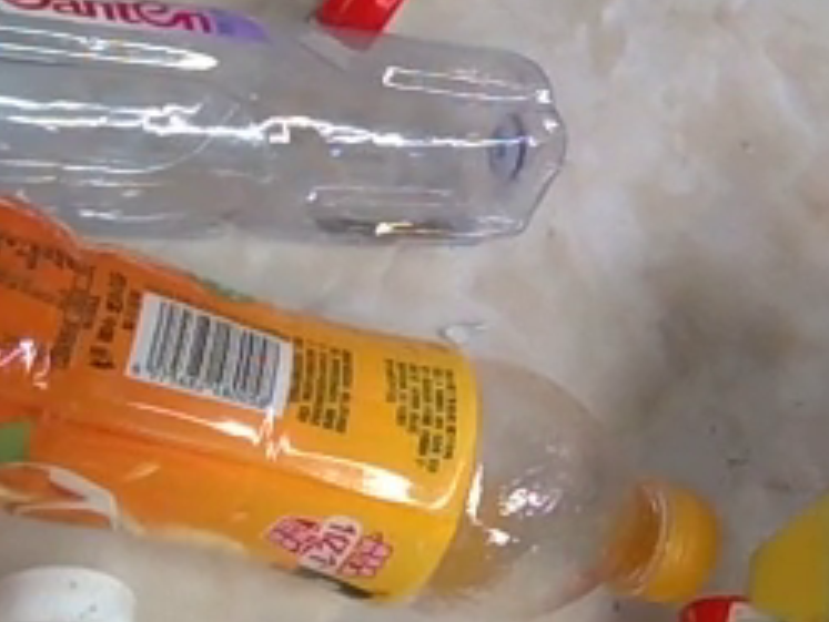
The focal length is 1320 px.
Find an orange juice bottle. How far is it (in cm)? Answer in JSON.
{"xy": [51, 374], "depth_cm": 24.7}
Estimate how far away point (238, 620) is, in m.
0.308
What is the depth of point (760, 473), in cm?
41.4
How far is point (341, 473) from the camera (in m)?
0.275
